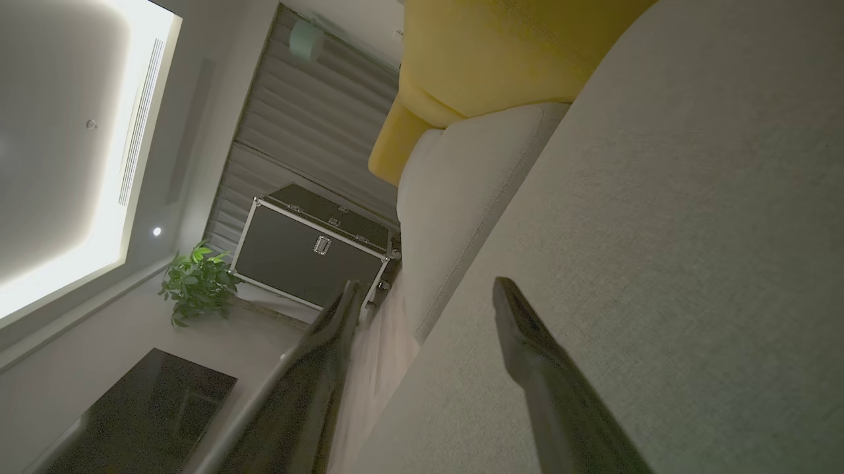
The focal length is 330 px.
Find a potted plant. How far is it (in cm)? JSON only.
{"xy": [195, 283], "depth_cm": 305.0}
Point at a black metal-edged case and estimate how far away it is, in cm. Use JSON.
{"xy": [310, 257], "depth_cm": 274.6}
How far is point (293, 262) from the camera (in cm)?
275.1
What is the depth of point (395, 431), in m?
0.41
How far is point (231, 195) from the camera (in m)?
3.62
